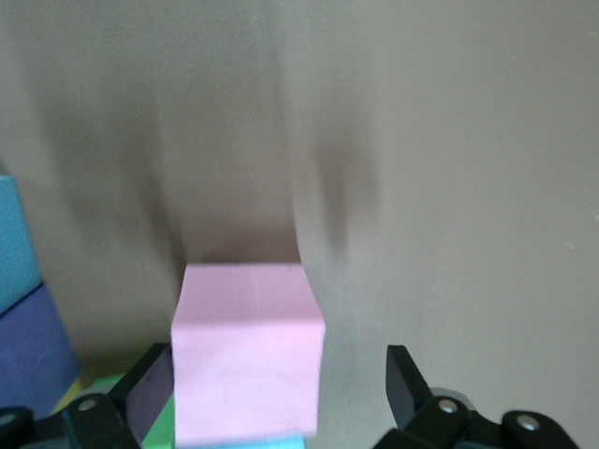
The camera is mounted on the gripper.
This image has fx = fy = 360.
the spot at pixel (189, 344) range from camera ... 141mm
the spot at pixel (408, 328) range from camera ... 222mm
the pink block at (248, 352) range from camera ... 146mm
the spot at pixel (116, 152) range from camera ... 176mm
the spot at pixel (562, 425) range from camera ... 260mm
